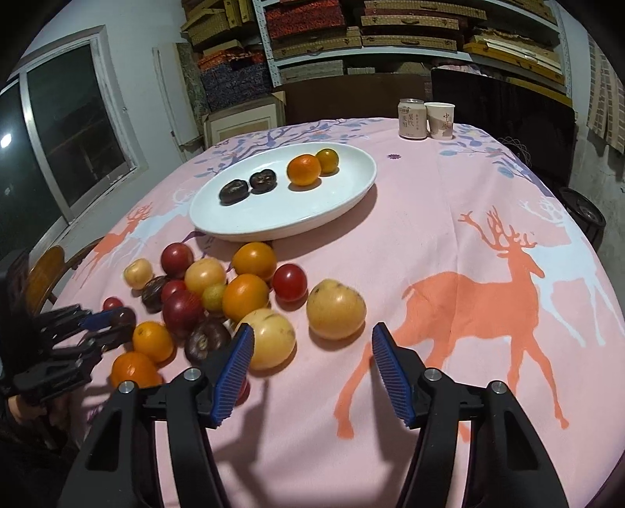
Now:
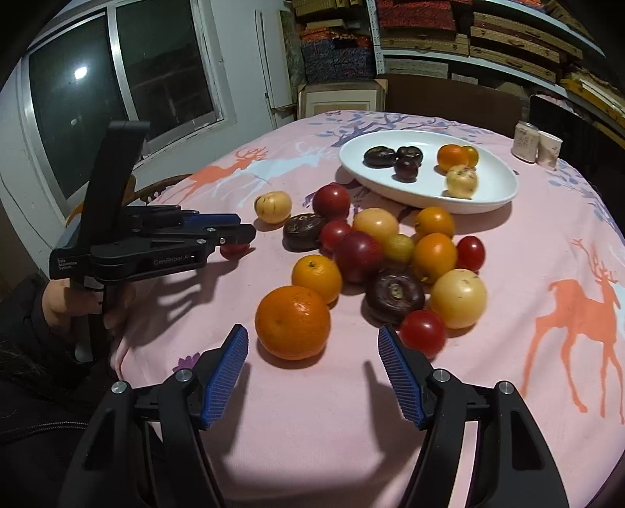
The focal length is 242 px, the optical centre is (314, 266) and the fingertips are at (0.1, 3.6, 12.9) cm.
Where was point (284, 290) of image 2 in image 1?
[120, 358]
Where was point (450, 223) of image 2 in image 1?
[266, 256]
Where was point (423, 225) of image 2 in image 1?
[236, 267]
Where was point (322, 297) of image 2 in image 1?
[150, 358]
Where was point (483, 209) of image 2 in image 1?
[326, 220]
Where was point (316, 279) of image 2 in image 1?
[144, 344]
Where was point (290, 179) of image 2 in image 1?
[162, 236]
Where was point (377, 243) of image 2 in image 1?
[196, 297]
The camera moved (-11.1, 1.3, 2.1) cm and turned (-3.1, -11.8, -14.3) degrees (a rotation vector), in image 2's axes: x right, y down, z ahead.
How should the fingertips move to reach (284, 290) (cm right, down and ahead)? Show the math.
Same point in image 1: (120, 358)
Lens distortion: too large to triangulate
Depth: about 13.8 cm
Right of the camera = (x - centre x) * depth / focal length = (284 - 314) * 13.8 / 242 = -1.7 cm
Down from the camera = (y - centre y) * depth / focal length = (290 - 266) * 13.8 / 242 = 1.4 cm
From the fingertips = (right, down, depth) - fingertips = (-1.7, 1.4, 13.8) - (0.1, 3.6, 12.9) = (-1.8, -2.2, 0.9) cm
If I closed now, would that point be between the fingertips? no
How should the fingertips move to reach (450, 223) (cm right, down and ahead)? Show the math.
Same point in image 1: (266, 256)
Lens distortion: too large to triangulate
Depth: about 18.0 cm
Right of the camera: about 11.6 cm
Down from the camera: about -3.6 cm
From the fingertips = (right, down, depth) - fingertips = (11.6, -3.6, 18.0) - (0.1, 3.6, 12.9) = (11.5, -7.2, 5.1) cm
If I closed now, would that point be between the fingertips? no
